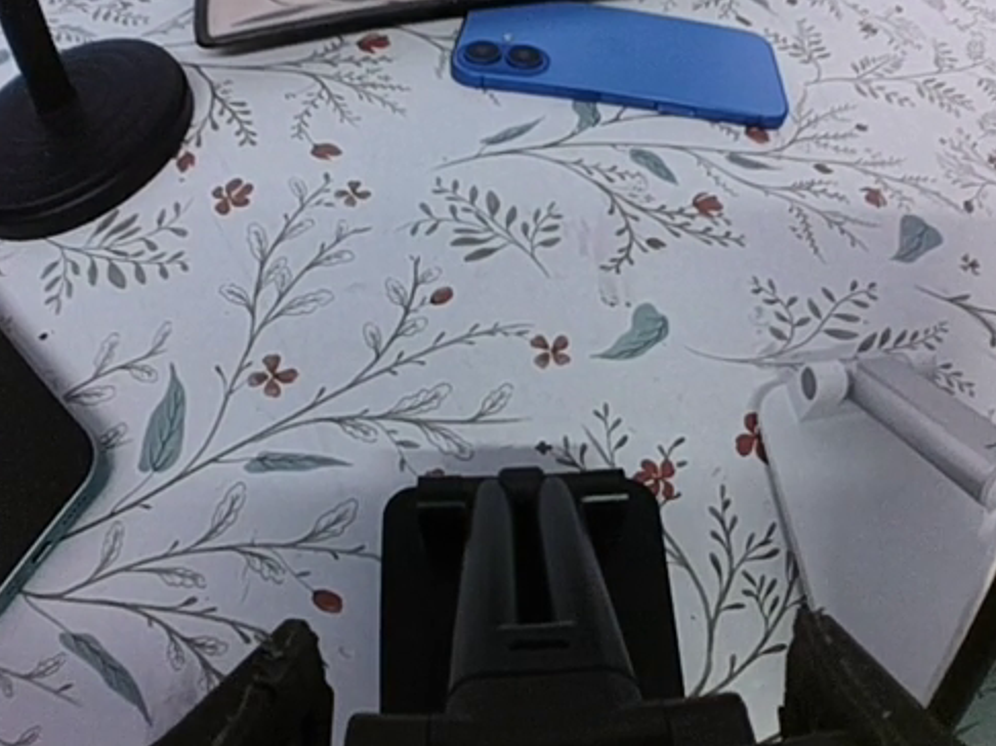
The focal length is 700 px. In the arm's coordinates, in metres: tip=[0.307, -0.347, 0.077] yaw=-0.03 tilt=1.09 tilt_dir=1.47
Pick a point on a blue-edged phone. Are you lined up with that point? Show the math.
Blue-edged phone: at (574, 50)
Spot straight below the gripper: (555, 659)
Gap right in the image ≈ 0.016 m
Gap up in the image ≈ 0.249 m
Image right, in the arm's axes = (cos(yaw), sin(yaw)) = (cos(-0.03), sin(-0.03)) = (1.000, -0.030)
Image up, in the arm's axes = (-sin(yaw), cos(yaw)) = (0.030, 1.000)
Move = gap right · image right + gap up · image up = 0.016 · (1.000, -0.030) + 0.249 · (0.030, 1.000) = (0.023, 0.249) m
Goal = tip + move = (0.307, -0.347) + (0.023, 0.249) = (0.330, -0.098) m
Distance to move = √(0.023² + 0.249²) = 0.250 m
Lined up (within 0.02 m)? 0.250 ≥ 0.02, so no
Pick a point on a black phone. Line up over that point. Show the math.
Black phone: at (1, 464)
Spot straight below the gripper: (555, 659)
Gap right in the image ≈ -0.153 m
Gap up in the image ≈ 0.041 m
Image right, in the arm's axes = (cos(yaw), sin(yaw)) = (cos(-0.03), sin(-0.03)) = (1.000, -0.030)
Image up, in the arm's axes = (-sin(yaw), cos(yaw)) = (0.030, 1.000)
Move = gap right · image right + gap up · image up = -0.153 · (1.000, -0.030) + 0.041 · (0.030, 1.000) = (-0.152, 0.046) m
Goal = tip + move = (0.307, -0.347) + (-0.152, 0.046) = (0.155, -0.301) m
Distance to move = √((-0.152)² + 0.046²) = 0.159 m
Lined up before the move (within 0.02 m)? 0.159 ≥ 0.02, so no
